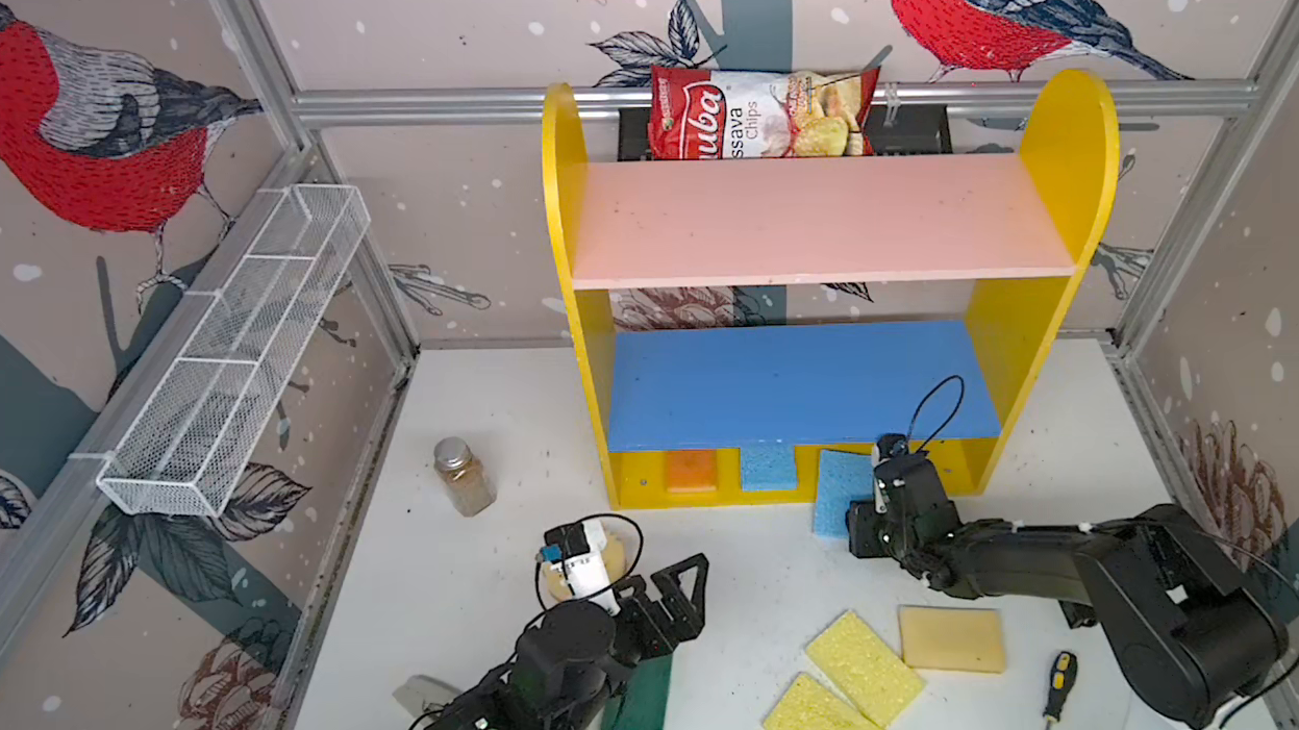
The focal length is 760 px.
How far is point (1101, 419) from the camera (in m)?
1.139
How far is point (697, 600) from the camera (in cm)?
70.7
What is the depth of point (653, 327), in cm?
126.0
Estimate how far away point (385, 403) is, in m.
1.219
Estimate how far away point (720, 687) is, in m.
0.877
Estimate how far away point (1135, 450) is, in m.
1.104
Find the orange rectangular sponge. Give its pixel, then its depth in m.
(689, 473), 1.045 m
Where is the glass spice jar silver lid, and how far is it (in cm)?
(470, 484), 98.3 cm
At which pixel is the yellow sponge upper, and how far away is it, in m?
(853, 654), 0.888 m
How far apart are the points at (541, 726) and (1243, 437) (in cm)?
95.9
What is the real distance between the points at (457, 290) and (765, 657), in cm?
73.8
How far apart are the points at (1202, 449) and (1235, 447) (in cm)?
8.0
